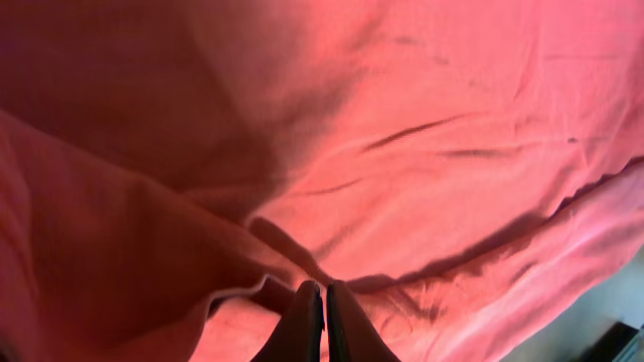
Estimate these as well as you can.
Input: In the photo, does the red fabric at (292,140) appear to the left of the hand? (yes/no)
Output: yes
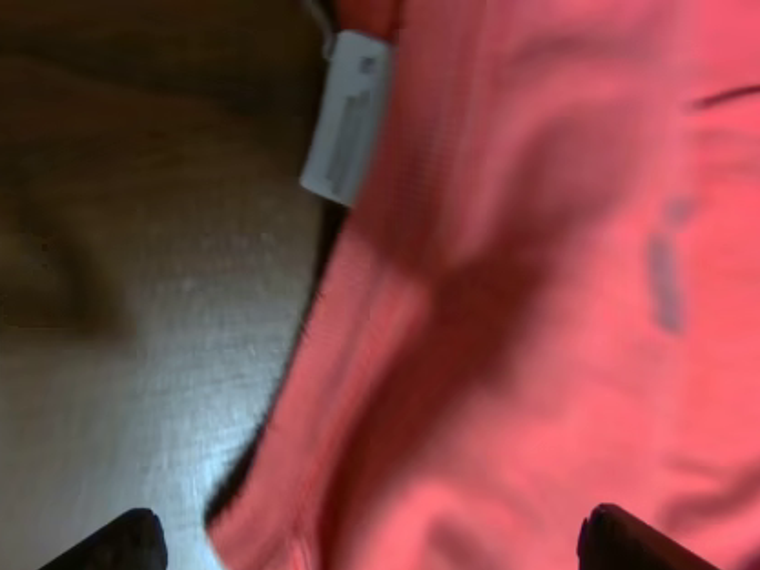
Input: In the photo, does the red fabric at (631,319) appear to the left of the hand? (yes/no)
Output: no
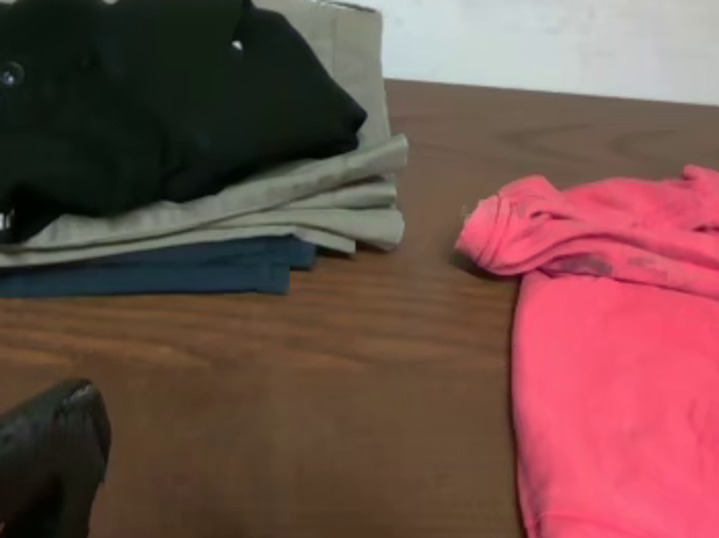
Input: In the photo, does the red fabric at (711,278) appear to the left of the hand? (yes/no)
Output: no
